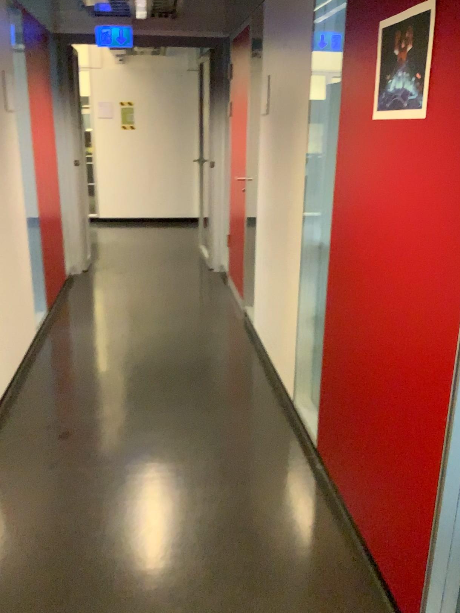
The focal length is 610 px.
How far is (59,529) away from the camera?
221cm

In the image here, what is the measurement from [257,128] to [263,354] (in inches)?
58.1

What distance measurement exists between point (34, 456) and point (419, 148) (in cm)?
207

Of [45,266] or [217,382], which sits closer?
[217,382]

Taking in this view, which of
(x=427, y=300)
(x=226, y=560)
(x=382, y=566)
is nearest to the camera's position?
(x=427, y=300)

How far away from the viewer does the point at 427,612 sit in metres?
1.67

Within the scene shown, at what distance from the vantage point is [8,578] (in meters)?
1.97

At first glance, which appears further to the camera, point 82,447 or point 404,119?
point 82,447

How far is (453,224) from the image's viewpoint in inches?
56.6

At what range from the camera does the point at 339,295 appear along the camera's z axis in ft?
7.87

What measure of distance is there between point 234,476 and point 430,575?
42.9 inches

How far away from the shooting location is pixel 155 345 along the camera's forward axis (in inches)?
161

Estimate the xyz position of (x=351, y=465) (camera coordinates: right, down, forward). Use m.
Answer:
(0.45, 0.59, 2.25)

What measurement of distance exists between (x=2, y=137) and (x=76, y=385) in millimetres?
1416

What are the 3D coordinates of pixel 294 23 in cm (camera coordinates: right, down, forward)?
(35, -153, 331)

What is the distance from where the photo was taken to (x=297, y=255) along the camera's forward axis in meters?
3.25

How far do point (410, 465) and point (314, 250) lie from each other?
1.37m

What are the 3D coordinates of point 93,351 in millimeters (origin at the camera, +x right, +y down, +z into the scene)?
(-901, 299, 3976)

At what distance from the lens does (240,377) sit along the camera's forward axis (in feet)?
11.8

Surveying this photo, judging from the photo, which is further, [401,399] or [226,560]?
[226,560]

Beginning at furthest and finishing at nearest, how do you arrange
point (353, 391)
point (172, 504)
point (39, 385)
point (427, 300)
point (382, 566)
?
1. point (39, 385)
2. point (172, 504)
3. point (353, 391)
4. point (382, 566)
5. point (427, 300)

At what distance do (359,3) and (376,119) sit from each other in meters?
0.43

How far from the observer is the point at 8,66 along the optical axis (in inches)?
133
